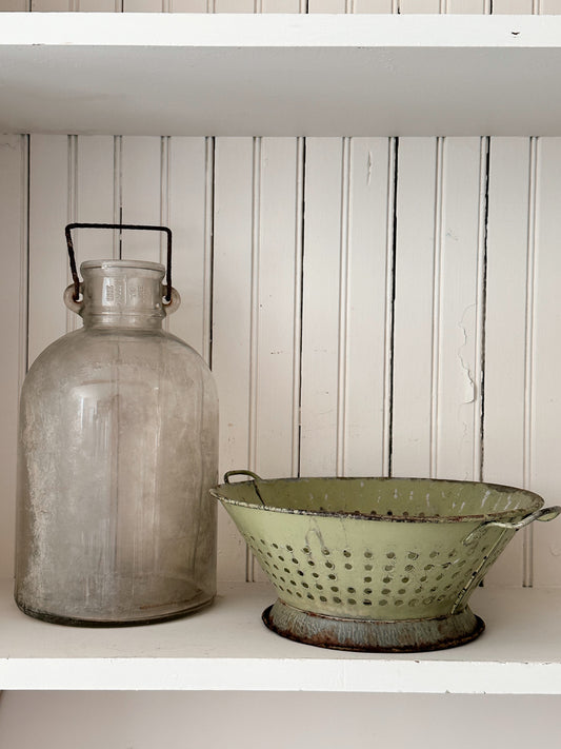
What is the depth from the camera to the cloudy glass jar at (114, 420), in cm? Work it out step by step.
Edge pixels: (121, 259), (114, 624)
Actual span across the line of sight ~ 33.9 cm
Apparent span = sqrt((121 - 114)**2 + (624 - 259)**2) = 365 px
Focal length ~ 840 px
Depth = focal length * actual span / apparent span = 840 * 33.9 / 365 = 78.0 cm
